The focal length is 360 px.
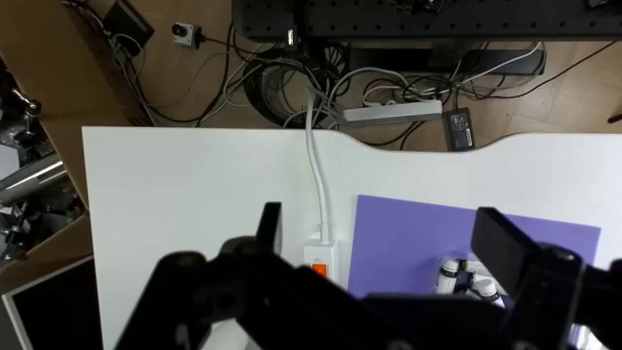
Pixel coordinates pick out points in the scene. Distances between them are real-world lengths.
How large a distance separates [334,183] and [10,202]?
0.99m

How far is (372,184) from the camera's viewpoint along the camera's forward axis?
540 mm

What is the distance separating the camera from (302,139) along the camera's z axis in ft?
1.82

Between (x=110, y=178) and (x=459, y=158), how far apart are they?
60.0 cm

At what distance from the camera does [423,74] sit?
117.6 cm

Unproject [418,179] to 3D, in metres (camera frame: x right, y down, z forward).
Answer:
(0.154, 0.004, 0.523)

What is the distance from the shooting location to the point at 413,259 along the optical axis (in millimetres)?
543

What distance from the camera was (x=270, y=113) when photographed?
131.0 cm

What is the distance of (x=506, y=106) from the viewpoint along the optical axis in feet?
3.85

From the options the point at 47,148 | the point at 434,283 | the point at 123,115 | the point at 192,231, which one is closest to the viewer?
the point at 434,283

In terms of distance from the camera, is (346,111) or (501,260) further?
(346,111)

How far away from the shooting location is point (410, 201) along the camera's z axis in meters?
0.53

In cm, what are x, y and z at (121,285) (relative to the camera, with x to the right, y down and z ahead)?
(-36.9, 21.0, 68.8)

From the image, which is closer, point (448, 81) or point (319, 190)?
point (319, 190)

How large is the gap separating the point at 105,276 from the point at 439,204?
631 millimetres

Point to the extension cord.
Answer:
(320, 253)

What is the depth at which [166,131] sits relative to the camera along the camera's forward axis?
61.3cm

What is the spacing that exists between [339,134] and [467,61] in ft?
2.64
